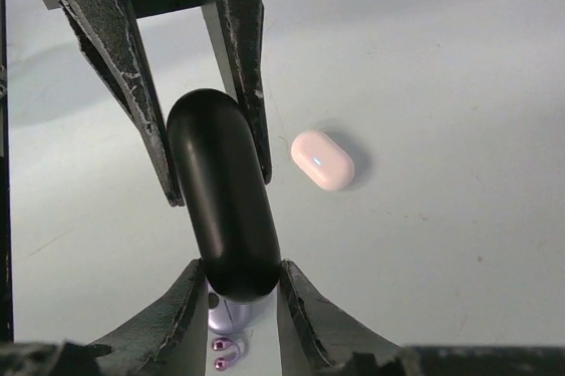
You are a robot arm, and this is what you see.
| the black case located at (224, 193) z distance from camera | 5 inches |
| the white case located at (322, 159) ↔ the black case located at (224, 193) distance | 12 inches |
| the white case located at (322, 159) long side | 3 inches |
